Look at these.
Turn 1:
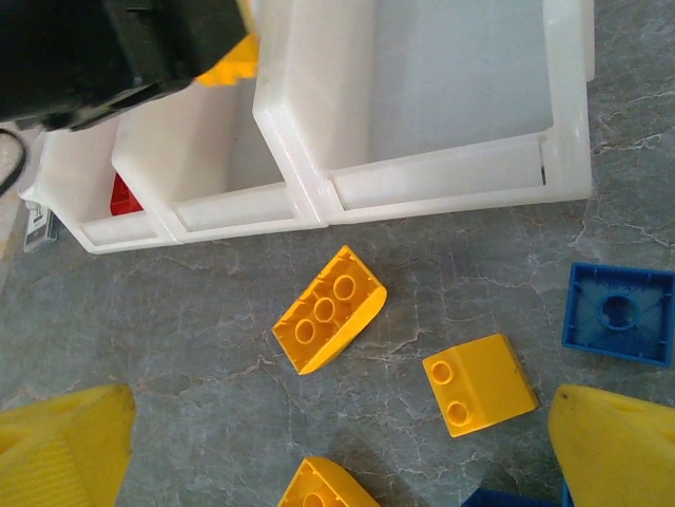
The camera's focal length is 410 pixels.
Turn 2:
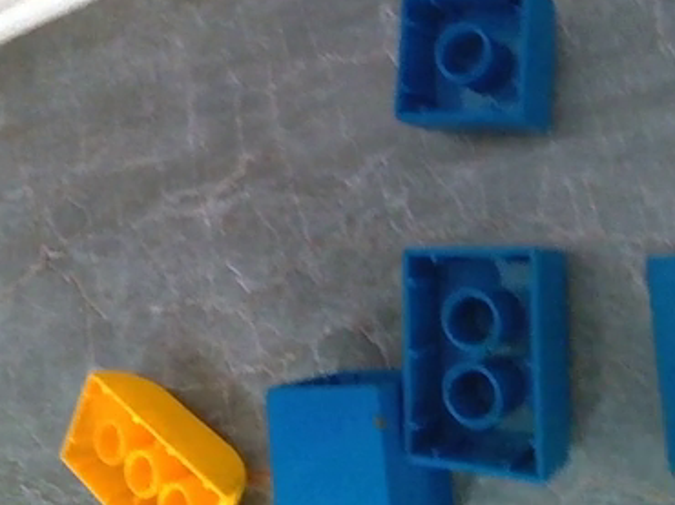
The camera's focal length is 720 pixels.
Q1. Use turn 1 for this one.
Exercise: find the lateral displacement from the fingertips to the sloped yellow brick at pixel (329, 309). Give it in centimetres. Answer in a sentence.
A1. The sideways correction needed to align the end effector with the sloped yellow brick at pixel (329, 309) is 0.7 centimetres left.

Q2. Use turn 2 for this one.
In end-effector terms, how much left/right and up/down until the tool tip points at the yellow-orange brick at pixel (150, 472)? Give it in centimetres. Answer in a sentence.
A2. In the wrist camera view, aligning the jaws with the yellow-orange brick at pixel (150, 472) takes a move of 5.1 centimetres left and 10.1 centimetres down.

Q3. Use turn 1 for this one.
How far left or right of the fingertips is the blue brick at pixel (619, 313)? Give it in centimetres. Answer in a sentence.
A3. The side offset from the fingertips to the blue brick at pixel (619, 313) works out to 10.0 centimetres right.

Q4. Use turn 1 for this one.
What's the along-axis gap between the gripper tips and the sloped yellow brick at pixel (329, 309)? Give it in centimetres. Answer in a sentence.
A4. Along the gripper's pointing direction, the sloped yellow brick at pixel (329, 309) lies ahead of the fingertips by 11.3 centimetres.

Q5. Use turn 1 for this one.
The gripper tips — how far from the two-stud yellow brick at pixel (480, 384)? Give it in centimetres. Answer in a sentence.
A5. The gap from the gripper tips to the two-stud yellow brick at pixel (480, 384) is around 8.8 centimetres.

